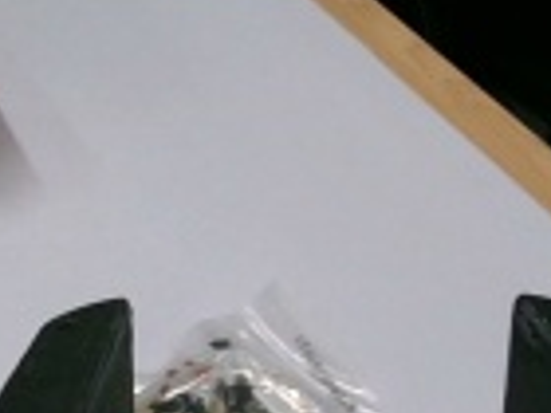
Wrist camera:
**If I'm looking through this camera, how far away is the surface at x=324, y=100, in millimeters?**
555 millimeters

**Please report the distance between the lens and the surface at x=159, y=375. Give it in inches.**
14.0 inches

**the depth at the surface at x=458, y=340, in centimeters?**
41.2 centimeters

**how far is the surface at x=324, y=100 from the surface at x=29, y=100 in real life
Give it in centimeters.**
18.2 centimeters

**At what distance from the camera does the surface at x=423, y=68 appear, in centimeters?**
63.3 centimeters

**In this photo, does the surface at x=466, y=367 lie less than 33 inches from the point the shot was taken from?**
yes

